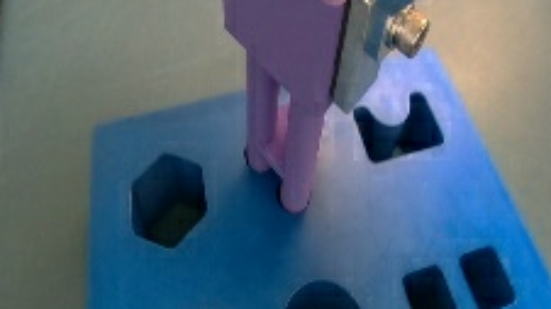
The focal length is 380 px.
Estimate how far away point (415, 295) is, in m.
0.210
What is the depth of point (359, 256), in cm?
19.5
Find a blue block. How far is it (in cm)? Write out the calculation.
Position in the image: (423, 259)
Opposite edges: (91, 232), (525, 232)
Size in the image = 525 - 91 = 434 px
Physical size ≈ 23.0 cm
Depth = focal length * physical size / size in the image = 380 * 23.0 / 434 = 20.1 cm
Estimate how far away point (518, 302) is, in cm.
18.7
